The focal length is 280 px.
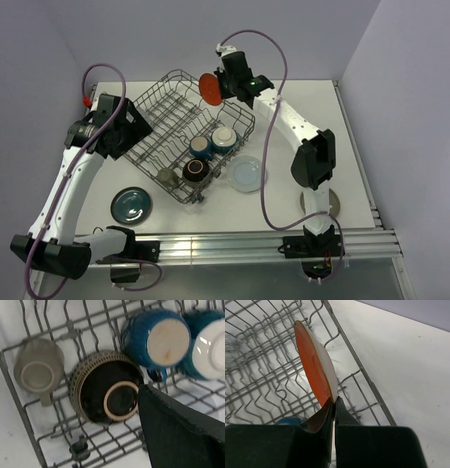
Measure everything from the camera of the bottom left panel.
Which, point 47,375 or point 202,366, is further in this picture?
point 202,366

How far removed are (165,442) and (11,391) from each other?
27.3 centimetres

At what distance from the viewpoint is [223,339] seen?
1.356ft

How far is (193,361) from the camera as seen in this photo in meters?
0.42

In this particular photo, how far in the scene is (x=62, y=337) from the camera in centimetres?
37.7

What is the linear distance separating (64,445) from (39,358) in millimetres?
177

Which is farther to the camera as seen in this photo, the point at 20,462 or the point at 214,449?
the point at 20,462

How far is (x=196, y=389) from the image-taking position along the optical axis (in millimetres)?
523

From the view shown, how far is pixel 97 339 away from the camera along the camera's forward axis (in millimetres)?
398

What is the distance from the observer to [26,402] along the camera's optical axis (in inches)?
15.43

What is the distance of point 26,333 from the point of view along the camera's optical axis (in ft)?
1.18

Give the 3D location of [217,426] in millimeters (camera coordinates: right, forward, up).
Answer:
(32, 96, -13)

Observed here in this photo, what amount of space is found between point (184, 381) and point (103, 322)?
189 mm

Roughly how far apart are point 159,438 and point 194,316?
350 mm

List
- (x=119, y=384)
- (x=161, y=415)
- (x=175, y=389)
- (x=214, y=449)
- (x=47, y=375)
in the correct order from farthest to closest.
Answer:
(x=175, y=389)
(x=119, y=384)
(x=47, y=375)
(x=161, y=415)
(x=214, y=449)

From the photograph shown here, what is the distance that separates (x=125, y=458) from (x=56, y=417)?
0.16 metres

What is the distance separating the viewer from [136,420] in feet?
1.60

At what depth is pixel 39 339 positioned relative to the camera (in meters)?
0.36

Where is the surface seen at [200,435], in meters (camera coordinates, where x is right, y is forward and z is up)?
(0.025, 0.086, -0.014)

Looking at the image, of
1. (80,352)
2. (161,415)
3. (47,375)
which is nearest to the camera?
(161,415)

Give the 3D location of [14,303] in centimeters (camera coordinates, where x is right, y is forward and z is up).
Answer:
(-12.5, 33.8, 10.2)

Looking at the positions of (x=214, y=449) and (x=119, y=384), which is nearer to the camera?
(x=214, y=449)

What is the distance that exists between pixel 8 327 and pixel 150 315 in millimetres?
186
